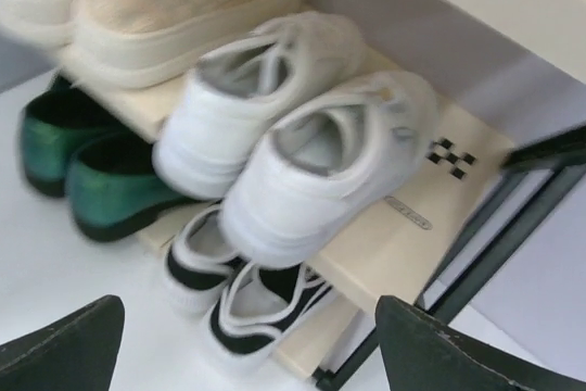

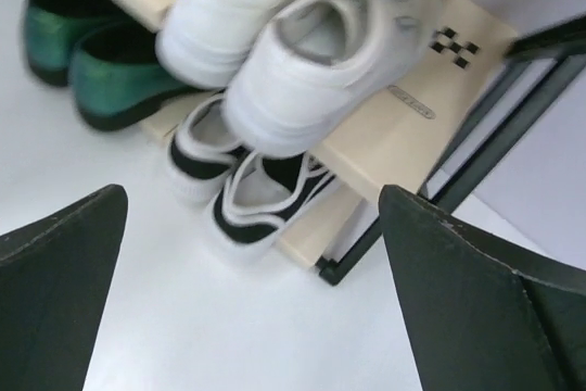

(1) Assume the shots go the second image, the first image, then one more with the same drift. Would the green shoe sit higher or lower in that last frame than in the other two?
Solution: Lower.
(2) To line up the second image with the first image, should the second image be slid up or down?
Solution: Down.
